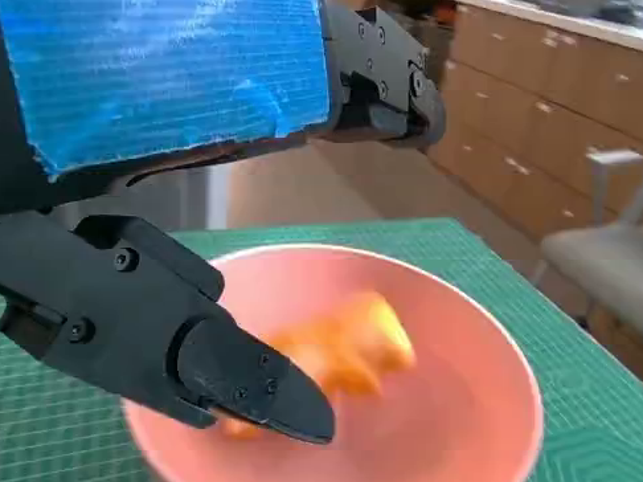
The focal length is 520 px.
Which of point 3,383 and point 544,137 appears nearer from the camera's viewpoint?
point 3,383

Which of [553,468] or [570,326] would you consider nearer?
[553,468]

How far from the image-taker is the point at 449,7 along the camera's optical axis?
253.6 cm

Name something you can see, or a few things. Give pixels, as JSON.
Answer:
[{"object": "bowl", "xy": [466, 429]}]

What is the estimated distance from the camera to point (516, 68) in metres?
1.959

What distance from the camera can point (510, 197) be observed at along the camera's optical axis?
2.047m

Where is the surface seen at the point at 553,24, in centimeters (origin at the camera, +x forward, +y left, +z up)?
(178.3, -82.2, 76.6)

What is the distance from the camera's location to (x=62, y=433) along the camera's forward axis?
11.87 inches

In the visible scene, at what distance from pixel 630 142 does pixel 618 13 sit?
0.552m

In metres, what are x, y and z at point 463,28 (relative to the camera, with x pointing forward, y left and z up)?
(2.225, -0.624, 0.932)

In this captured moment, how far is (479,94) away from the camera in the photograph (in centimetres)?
216.5

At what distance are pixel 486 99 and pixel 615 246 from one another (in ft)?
3.546

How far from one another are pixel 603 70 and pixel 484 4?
0.665 metres

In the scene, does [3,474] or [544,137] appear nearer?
[3,474]

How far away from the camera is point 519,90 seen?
1.960m

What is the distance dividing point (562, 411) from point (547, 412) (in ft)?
0.042

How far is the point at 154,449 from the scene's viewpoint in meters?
0.188

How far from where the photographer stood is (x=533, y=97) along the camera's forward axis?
1894 millimetres
